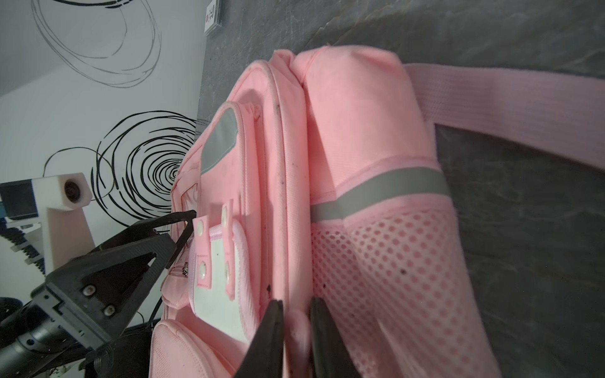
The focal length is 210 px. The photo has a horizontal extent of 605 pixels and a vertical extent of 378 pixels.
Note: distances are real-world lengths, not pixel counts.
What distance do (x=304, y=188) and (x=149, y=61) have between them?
1.883 ft

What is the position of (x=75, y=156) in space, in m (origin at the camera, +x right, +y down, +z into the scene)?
(-0.479, -0.064, 0.459)

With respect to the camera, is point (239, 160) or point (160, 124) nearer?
point (239, 160)

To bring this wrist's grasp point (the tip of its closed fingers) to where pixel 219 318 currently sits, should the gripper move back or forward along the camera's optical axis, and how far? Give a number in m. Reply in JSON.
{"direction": "forward", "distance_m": 0.039}

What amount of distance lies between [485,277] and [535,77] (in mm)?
78

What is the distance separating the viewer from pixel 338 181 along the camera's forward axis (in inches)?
3.52

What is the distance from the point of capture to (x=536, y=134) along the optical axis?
8.2 centimetres

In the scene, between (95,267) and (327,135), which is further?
(95,267)

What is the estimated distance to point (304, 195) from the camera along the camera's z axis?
0.095 metres

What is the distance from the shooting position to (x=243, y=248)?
10.6 cm

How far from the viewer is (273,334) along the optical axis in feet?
0.228

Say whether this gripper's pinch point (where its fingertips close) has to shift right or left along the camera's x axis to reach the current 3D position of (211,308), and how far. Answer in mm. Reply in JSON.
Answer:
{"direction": "left", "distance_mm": 56}

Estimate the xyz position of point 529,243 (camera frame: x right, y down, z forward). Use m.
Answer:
(0.093, 0.020, 0.083)

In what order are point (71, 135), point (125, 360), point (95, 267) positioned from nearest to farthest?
point (95, 267) → point (125, 360) → point (71, 135)

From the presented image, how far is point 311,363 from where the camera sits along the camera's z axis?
0.239 ft

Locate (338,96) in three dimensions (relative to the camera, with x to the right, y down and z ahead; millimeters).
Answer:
(18, -37, 91)

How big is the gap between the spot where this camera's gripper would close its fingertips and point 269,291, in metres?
0.013

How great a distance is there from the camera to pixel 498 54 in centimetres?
9.3

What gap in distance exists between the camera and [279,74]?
113mm

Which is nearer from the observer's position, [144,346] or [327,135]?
[327,135]

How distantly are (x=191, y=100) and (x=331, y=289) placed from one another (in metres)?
0.595

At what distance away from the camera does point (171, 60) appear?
49.8 cm

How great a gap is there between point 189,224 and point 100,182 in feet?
1.387

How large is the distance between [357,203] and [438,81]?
7.8cm

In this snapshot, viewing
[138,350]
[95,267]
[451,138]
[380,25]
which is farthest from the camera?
[138,350]

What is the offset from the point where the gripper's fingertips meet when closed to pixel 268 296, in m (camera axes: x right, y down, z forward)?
(-0.012, -0.003, 0.005)

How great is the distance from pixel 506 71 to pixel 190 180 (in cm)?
28.6
